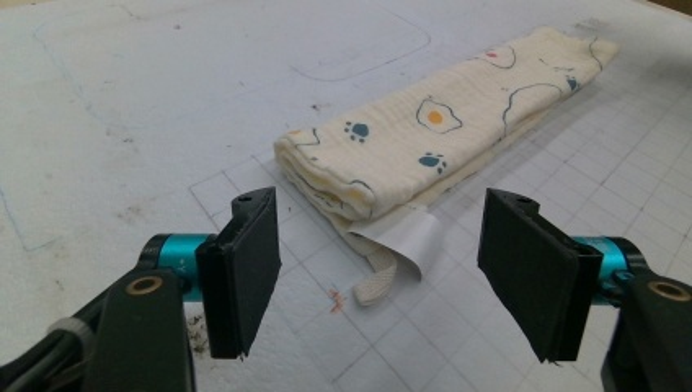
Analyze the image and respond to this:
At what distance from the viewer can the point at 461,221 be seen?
0.188 metres

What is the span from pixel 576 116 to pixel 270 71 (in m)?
0.234

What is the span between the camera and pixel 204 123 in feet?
0.714

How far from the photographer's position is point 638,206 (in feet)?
0.688

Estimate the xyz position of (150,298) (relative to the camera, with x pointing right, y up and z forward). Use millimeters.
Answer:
(-34, -18, 61)

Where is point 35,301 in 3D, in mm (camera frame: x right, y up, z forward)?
(-123, -42, 139)

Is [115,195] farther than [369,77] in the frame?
No

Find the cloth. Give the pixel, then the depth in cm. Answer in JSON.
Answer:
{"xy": [441, 129], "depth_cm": 20.9}

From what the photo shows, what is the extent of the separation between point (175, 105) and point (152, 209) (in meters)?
0.086

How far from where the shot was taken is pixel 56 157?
0.188 metres

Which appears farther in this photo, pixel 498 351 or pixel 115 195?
pixel 115 195

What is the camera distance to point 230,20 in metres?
0.311

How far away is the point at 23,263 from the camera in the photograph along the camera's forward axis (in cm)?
14.9

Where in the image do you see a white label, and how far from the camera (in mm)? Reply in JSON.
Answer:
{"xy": [403, 237], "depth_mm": 161}

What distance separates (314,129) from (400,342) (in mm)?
113

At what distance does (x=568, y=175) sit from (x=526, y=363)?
131mm

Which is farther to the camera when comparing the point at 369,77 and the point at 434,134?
the point at 369,77

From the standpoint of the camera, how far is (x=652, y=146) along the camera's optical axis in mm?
251

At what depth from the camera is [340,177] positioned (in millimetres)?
159
